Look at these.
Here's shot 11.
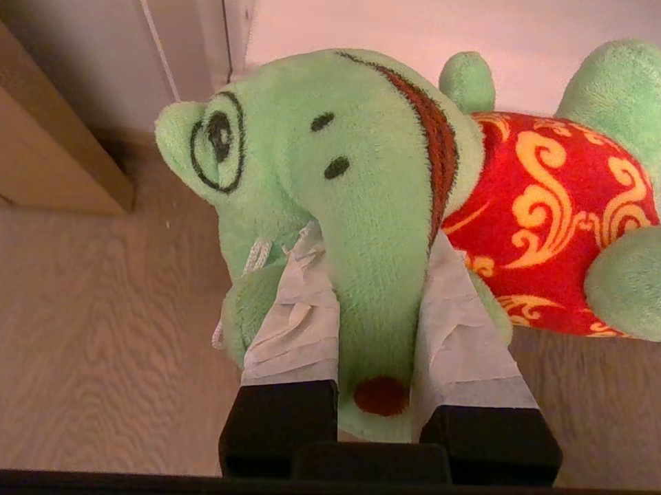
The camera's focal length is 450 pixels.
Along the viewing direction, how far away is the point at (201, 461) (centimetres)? 58.5 cm
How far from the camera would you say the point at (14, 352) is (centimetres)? 57.9 cm
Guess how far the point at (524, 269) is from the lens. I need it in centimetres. 13.2 cm
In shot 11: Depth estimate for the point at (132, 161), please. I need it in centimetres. 65.0 cm
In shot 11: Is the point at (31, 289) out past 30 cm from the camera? Yes
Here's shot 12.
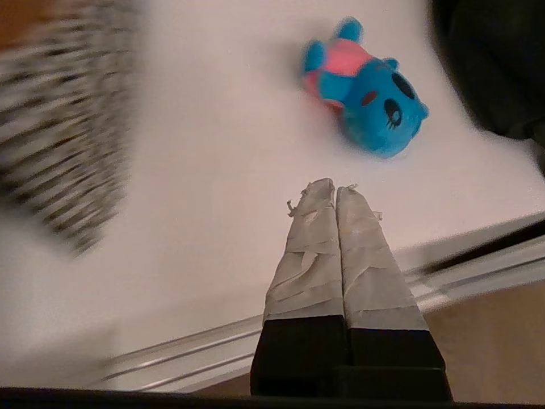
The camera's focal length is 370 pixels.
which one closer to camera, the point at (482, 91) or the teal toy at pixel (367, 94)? The teal toy at pixel (367, 94)
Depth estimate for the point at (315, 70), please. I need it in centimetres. 41.6 cm
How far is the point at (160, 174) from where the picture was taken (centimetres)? 38.6 cm
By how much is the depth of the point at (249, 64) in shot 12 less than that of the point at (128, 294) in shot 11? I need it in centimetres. 13.9 cm
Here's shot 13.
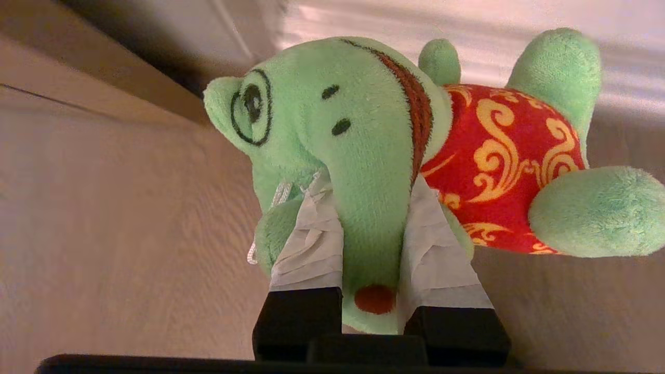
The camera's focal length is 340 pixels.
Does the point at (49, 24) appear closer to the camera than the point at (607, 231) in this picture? No
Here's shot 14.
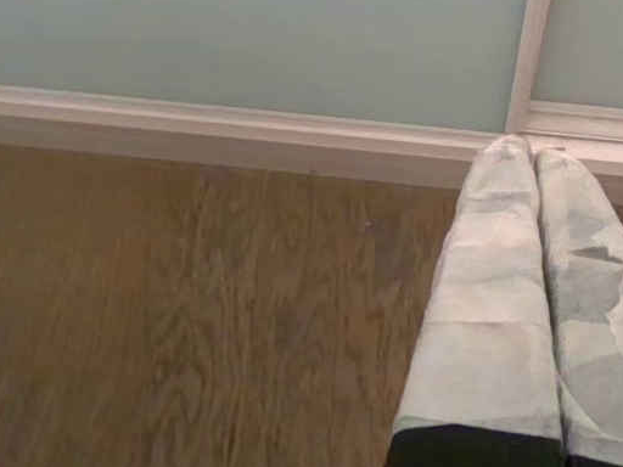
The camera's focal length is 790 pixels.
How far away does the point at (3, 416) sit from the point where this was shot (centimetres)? 72.8 cm
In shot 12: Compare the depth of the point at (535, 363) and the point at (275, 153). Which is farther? The point at (535, 363)
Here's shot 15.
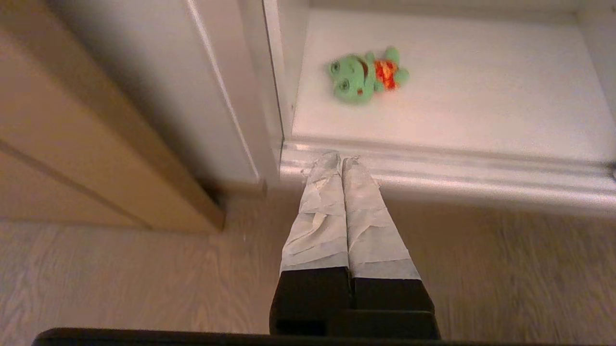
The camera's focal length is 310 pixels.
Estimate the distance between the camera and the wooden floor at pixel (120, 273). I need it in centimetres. 66.2 cm
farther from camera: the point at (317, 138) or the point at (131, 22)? The point at (317, 138)
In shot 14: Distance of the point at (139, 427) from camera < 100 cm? Yes
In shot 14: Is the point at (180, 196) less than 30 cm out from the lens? No
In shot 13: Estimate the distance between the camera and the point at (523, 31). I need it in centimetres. 55.6 cm
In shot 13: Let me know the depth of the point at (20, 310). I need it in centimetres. 60.9 cm
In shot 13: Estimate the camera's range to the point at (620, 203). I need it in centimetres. 10.4 cm
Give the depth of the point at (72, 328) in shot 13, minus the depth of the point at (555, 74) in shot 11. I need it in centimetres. -10.0 cm
